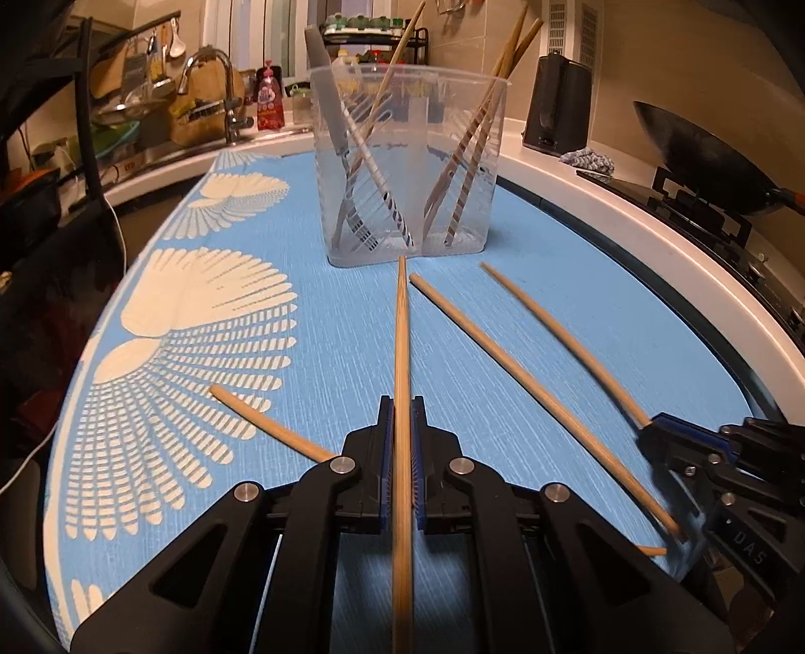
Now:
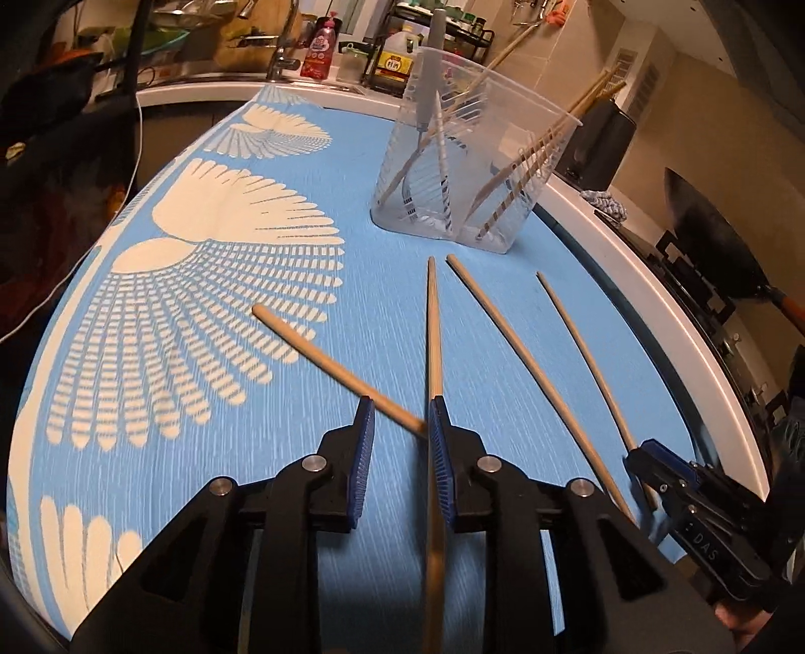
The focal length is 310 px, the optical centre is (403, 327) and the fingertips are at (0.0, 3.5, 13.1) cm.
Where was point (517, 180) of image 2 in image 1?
[465, 170]
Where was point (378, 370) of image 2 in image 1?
[335, 426]
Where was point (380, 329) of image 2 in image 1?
[337, 380]
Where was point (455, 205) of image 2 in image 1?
[408, 217]
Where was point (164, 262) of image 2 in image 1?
[135, 364]
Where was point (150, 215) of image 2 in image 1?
[120, 320]
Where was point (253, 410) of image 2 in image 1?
[219, 490]
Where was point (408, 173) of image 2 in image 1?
[351, 199]
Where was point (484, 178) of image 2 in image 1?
[433, 177]
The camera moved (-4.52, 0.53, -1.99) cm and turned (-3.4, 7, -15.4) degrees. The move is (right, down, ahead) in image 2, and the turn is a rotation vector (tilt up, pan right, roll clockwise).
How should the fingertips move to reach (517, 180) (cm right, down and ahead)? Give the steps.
Same point in image 1: (465, 170)
Lens distortion: too large to triangulate
Depth by eye: about 23.6 cm
Right of the camera: about 10.0 cm
Down from the camera: about -12.8 cm
Offset = (right, down, depth) - fingertips = (10.0, -12.8, 23.6) - (0.0, 3.5, 13.1) = (10.0, -16.3, 10.5) cm
If I closed now, would that point be between the fingertips? no
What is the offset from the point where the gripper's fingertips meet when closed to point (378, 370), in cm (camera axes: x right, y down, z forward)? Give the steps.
Same point in image 1: (335, 426)
Lens distortion: small
Without the rotation = (335, 426) rotated by (3.4, -7, 15.4) degrees = (273, 383)
Shift in x = 273 - 378 = -105 px
Pixels from centre = 273 - 403 = -130 px
Depth = (focal length * move right - pixels from centre * move ahead) / shift = (310 * (-4.52) - (-130) * (-1.99)) / (-105) = (-1401.2 - 258.7) / (-105) = -1659.9 / (-105) = 15.8 cm
Right of the camera = (x - centre x) * depth / focal length = (378 - 403) * 15.8 / 310 = -1.3 cm
Down from the camera = (y - centre y) * depth / focal length = (370 - 327) * 15.8 / 310 = 2.2 cm
Offset = (right, down, depth) - fingertips = (-1.3, 2.2, 15.8) - (0.0, 3.5, 13.1) = (-1.3, -1.3, 2.7) cm
If I closed now, would that point be between the fingertips? no
